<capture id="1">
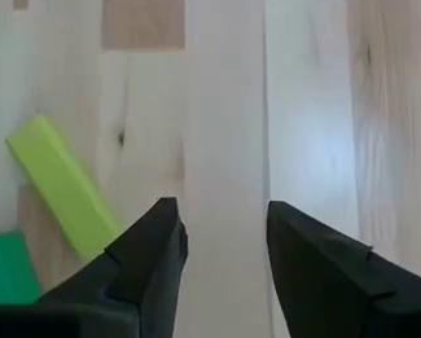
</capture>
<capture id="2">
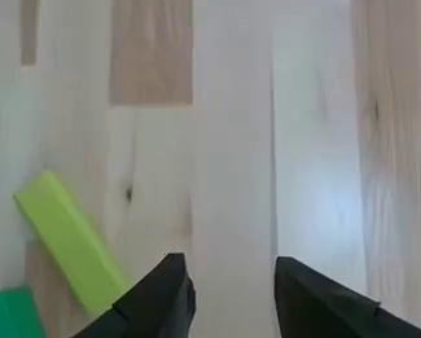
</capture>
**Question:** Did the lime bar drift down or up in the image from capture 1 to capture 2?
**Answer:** Down.

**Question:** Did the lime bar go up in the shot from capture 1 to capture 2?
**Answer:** No.

